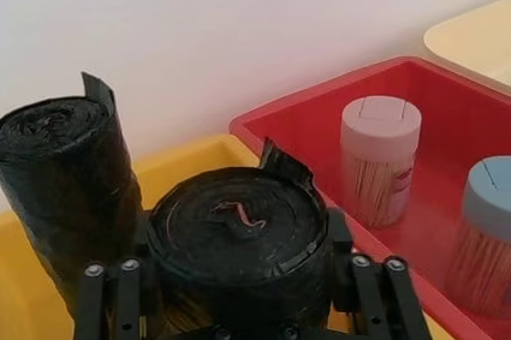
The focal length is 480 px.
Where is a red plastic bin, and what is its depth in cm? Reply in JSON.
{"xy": [463, 115], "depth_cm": 37.3}
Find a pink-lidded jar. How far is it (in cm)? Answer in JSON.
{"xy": [380, 124], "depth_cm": 30.4}
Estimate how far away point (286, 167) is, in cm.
15.6
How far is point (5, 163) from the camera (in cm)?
16.6
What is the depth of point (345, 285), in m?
0.149
